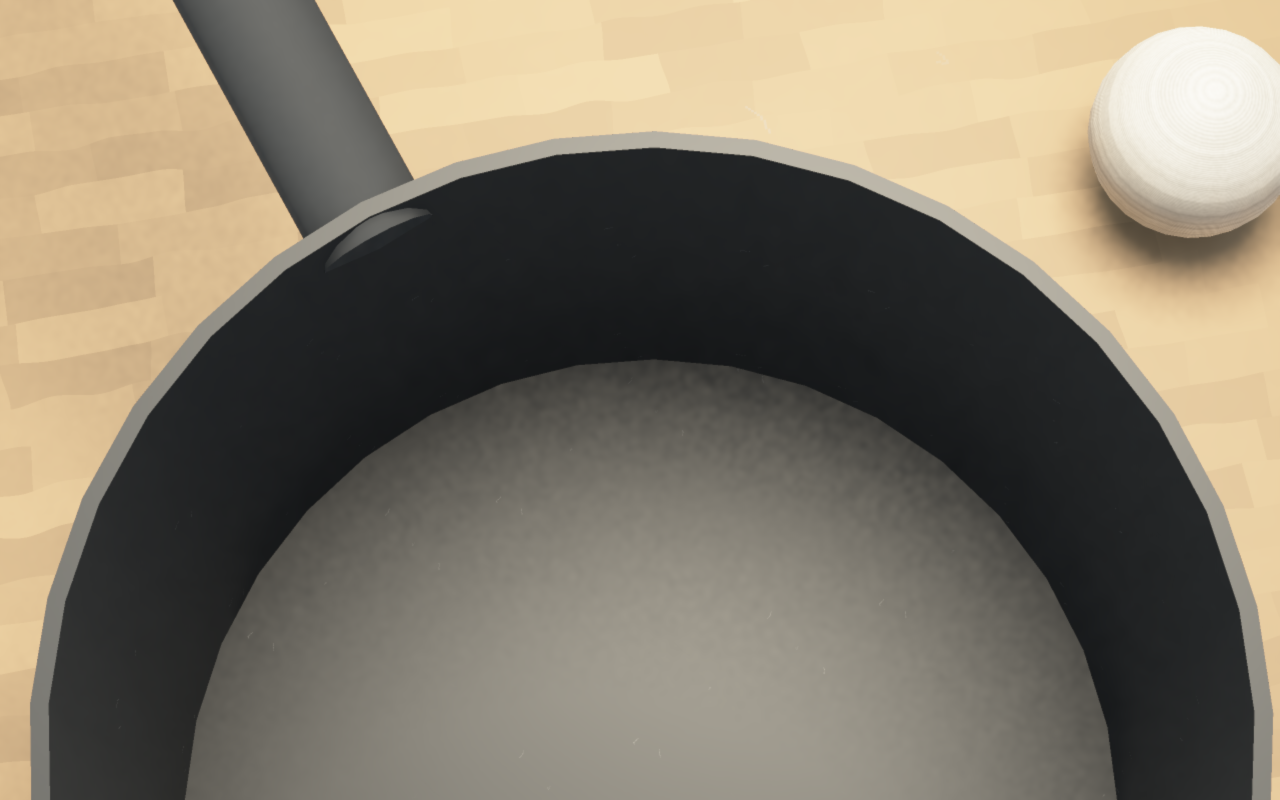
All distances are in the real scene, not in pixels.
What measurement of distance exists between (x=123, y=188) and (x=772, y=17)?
14.8cm

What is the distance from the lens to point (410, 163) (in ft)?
1.875

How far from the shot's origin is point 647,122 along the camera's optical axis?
0.574m

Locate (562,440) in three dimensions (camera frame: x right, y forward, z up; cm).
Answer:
(-1.6, 54.9, -0.9)

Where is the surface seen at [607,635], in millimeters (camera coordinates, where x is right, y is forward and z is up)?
(-7, 537, -48)

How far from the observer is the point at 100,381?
557 mm

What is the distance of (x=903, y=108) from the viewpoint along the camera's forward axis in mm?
575

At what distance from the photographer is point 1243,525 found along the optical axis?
547 millimetres

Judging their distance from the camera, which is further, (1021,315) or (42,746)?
(1021,315)

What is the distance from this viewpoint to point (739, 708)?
533 mm

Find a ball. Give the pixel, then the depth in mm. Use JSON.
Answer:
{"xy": [1189, 132], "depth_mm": 528}

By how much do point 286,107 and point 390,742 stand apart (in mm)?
146

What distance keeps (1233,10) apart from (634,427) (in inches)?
6.49

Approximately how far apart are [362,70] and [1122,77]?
16.5 cm

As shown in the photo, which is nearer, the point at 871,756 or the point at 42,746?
the point at 42,746

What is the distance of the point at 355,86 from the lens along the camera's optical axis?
454 millimetres

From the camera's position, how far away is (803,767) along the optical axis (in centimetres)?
52.9

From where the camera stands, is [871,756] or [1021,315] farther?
[871,756]
